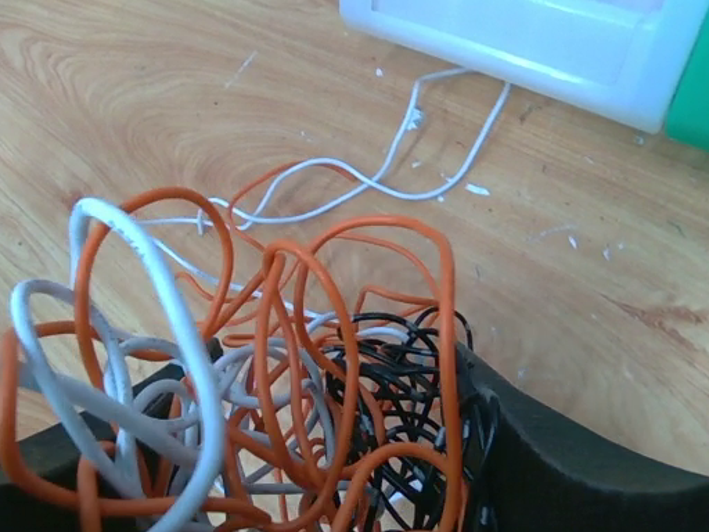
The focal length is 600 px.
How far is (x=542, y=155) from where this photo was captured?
206mm

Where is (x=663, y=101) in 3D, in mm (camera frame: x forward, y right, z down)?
(160, 83, -44)

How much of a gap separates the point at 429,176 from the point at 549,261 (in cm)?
5.5

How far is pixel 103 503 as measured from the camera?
70mm

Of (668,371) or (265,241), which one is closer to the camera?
(668,371)

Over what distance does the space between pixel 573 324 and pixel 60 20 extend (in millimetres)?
332

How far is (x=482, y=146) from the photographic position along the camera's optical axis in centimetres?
21.6

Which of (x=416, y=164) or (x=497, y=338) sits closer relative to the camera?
(x=497, y=338)

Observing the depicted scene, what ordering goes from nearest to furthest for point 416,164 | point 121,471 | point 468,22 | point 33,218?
point 121,471
point 468,22
point 416,164
point 33,218

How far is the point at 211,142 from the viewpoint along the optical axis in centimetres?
26.9

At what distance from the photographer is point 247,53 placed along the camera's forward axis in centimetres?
27.9

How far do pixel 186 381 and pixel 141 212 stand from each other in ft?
0.59

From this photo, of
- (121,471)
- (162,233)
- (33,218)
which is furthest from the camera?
(33,218)

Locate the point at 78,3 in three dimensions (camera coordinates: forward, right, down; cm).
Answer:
(34.6, -16.0, -15.2)

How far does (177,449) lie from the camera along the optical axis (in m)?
0.09

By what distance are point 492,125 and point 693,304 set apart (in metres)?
0.09

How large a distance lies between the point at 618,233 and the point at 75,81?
286 millimetres

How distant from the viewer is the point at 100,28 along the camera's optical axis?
1.083 feet

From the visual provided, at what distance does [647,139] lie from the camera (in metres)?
0.19

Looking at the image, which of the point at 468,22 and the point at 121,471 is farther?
the point at 468,22

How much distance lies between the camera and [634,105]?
165 mm

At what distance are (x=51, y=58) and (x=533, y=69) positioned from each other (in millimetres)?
282

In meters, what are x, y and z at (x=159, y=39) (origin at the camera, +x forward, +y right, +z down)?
(0.307, -0.100, -0.116)
